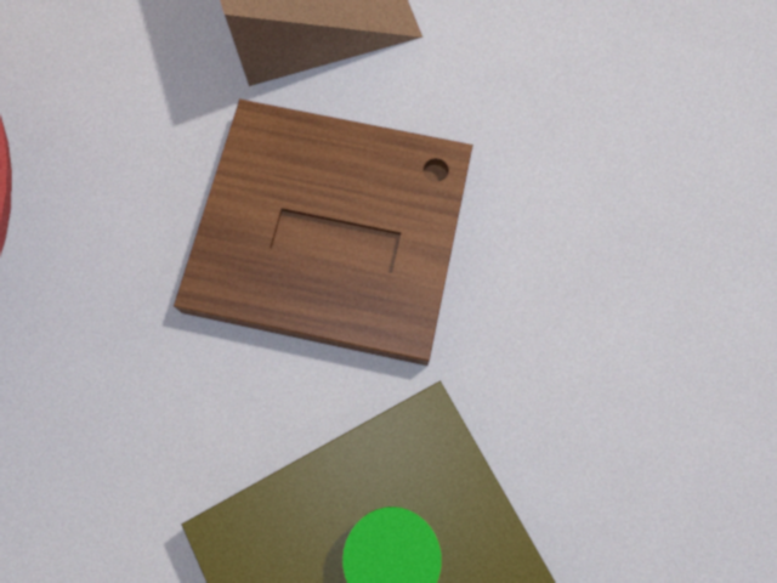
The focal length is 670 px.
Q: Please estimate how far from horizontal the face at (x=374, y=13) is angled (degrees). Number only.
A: 30
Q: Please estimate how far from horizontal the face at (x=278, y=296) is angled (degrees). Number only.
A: 0
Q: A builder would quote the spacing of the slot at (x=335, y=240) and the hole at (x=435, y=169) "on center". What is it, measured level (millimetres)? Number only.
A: 48
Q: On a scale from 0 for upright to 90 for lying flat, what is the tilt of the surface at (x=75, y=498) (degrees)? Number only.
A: 90
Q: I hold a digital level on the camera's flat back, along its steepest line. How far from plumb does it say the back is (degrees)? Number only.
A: 74
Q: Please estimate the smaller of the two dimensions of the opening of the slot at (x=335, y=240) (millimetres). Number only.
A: 17
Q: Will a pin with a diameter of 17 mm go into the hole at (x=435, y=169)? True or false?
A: False.
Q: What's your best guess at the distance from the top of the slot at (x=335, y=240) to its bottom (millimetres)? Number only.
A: 3
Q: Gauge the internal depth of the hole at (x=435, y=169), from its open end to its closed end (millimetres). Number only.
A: 6
